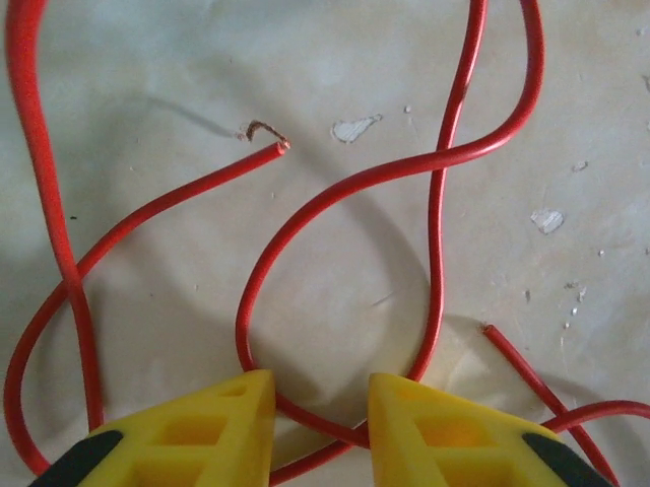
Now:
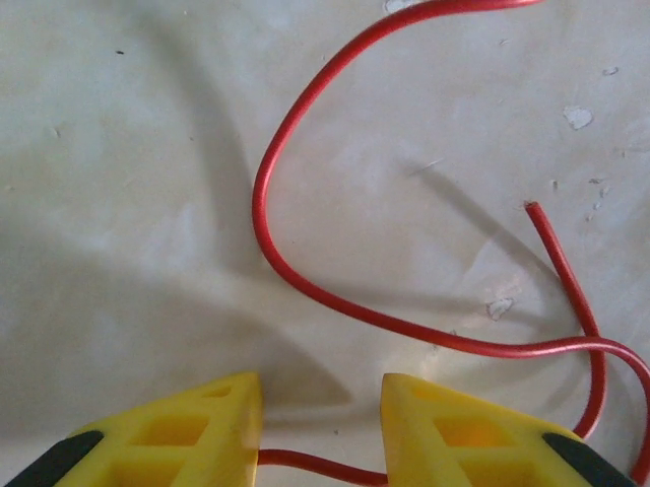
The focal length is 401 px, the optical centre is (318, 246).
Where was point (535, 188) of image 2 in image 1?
[507, 301]
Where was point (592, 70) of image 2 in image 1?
[560, 168]
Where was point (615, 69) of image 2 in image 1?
[585, 163]
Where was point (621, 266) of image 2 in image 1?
[604, 370]
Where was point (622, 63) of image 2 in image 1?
[591, 156]
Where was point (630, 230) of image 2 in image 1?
[612, 332]
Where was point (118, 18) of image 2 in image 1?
[70, 185]
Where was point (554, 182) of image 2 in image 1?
[526, 292]
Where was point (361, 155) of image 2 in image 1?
[322, 291]
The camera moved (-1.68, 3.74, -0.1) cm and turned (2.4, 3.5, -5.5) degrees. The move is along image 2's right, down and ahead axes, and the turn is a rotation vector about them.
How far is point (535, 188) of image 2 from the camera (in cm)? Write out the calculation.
Match in image 1: (507, 301)
Lens distortion: small
With the camera's turn undone = (507, 301) rotated by (-2.4, -3.5, 5.5) degrees = (472, 333)
Parallax in y = 333 − 188 = 145 px
Pixels from centre = 333 − 246 = 87 px
Depth = (focal length × move down − pixels from centre × move ahead) / parallax = (401 × 3.74 − 87 × (-0.1)) / 145 = (1499.74 − (-8.7)) / 145 = 1508.44 / 145 = 10.4 cm
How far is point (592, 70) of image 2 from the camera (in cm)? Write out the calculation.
Match in image 1: (560, 168)
Lens distortion: small
With the camera's turn undone = (560, 168) rotated by (-2.4, -3.5, 5.5) degrees = (532, 209)
Parallax in y = 209 − 70 = 139 px
Pixels from centre = 209 − 246 = -37 px
Depth = (focal length × move down − pixels from centre × move ahead) / parallax = (401 × 3.74 − (-37) × (-0.1)) / 139 = (1499.74 − 3.7) / 139 = 1496.04 / 139 = 10.8 cm
